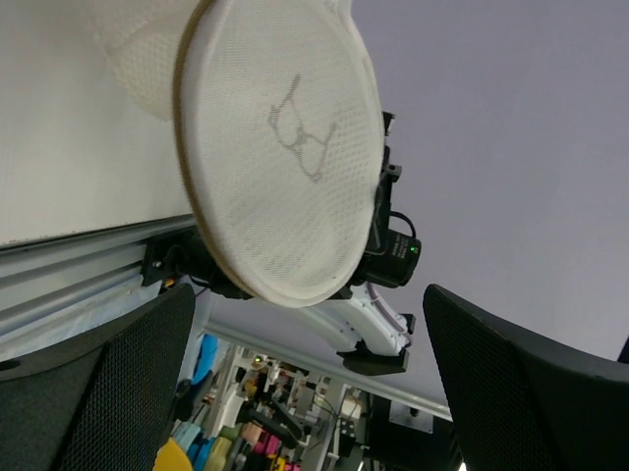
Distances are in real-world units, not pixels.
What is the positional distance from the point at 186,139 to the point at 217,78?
0.027 meters

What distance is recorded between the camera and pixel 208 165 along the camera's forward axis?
142 millimetres

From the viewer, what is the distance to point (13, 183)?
0.265 m

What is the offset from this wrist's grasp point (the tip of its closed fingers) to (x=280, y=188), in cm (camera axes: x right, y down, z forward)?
(-1.3, -4.2, 3.7)

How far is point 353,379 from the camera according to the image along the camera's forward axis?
892 millimetres

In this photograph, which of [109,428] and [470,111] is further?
[470,111]

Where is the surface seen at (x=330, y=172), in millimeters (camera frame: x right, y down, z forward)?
(8, -37, 217)

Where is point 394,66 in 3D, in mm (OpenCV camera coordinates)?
(166, -362, 808)

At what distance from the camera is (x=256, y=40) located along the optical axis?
0.157 metres

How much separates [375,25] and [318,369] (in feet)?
2.529

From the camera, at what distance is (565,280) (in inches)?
32.46

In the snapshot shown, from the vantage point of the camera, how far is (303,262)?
0.665 ft

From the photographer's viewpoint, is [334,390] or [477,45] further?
[334,390]

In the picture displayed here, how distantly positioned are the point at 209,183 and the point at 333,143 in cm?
9.1

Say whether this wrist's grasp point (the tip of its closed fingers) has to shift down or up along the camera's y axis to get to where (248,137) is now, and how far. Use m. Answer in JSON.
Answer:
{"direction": "up", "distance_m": 0.060}

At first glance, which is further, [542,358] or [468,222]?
[468,222]

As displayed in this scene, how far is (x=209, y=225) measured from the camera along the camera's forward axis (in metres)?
0.149

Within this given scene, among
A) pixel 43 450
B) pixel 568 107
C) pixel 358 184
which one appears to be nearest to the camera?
pixel 43 450

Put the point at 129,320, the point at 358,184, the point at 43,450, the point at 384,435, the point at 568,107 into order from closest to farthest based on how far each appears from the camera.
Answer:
1. the point at 43,450
2. the point at 129,320
3. the point at 358,184
4. the point at 568,107
5. the point at 384,435

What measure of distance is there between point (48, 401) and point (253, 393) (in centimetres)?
159.4

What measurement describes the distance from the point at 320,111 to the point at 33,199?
235 mm

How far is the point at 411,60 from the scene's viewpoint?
80.2 cm

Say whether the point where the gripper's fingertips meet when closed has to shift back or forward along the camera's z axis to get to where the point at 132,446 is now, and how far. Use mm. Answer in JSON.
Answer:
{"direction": "back", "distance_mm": 53}

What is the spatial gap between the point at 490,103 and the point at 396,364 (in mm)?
569

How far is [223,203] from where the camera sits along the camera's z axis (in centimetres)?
15.1

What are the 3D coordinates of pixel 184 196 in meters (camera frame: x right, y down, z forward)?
(-0.191, -0.060, 0.561)

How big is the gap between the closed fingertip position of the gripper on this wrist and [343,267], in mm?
84
